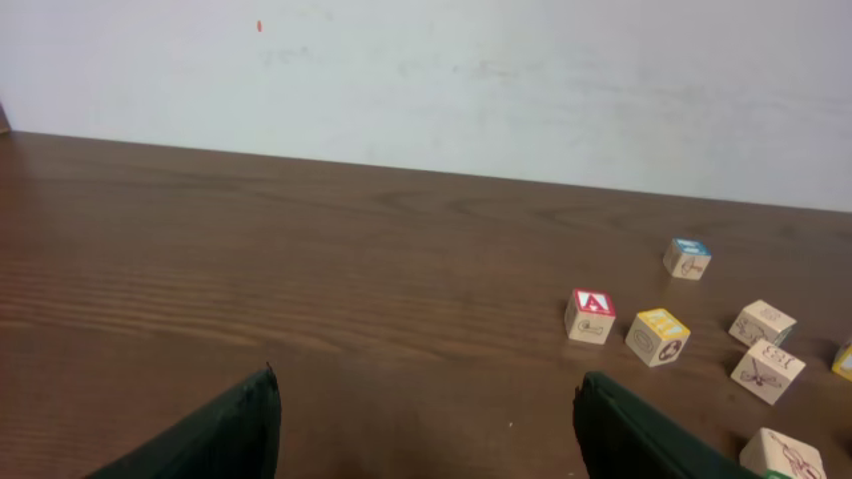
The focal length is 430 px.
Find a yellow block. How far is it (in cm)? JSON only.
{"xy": [658, 318], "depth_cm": 33.8}
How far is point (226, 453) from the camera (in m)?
0.074
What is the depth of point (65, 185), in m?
0.480
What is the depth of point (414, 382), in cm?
30.2
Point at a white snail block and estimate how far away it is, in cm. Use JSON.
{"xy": [779, 458], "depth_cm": 24.4}
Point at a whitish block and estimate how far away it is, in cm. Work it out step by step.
Pixel: (767, 370)
Opposite edges: (754, 391), (781, 351)
Size in the image = sqrt((781 - 754)**2 + (391 - 351)**2) = 48 px
Physical size ~ 3.6 cm
Distance = focal length * physical size / size in the image = 430 * 3.6 / 48 = 32.2 cm
